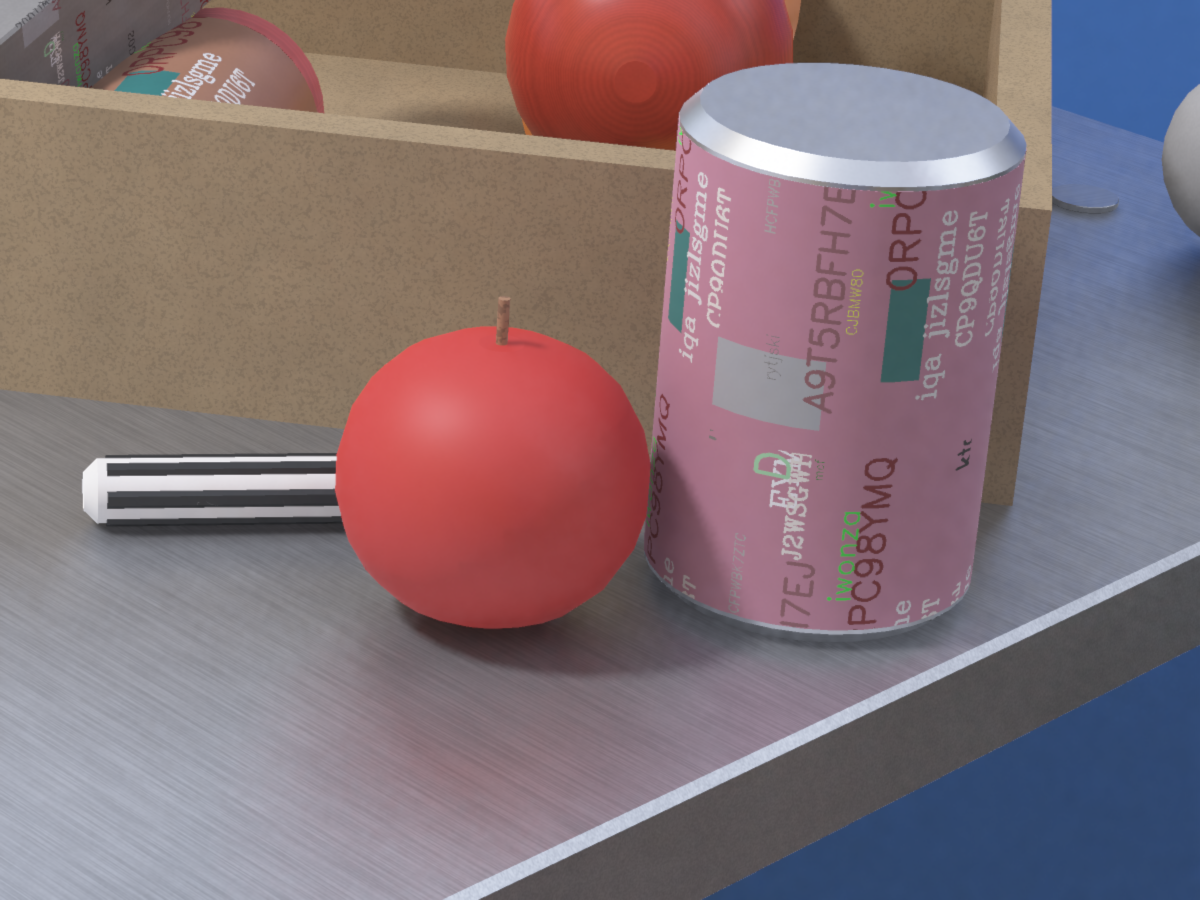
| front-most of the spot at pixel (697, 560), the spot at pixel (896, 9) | The spot at pixel (697, 560) |
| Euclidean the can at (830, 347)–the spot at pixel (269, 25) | 27.5cm |
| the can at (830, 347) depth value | 67.8cm |
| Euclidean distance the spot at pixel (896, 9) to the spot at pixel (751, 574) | 37.3cm |
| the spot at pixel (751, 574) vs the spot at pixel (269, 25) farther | The spot at pixel (269, 25) |
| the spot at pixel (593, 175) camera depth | 76.3cm |
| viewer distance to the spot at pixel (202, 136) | 77.1cm |
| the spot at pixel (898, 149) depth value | 67.4cm |
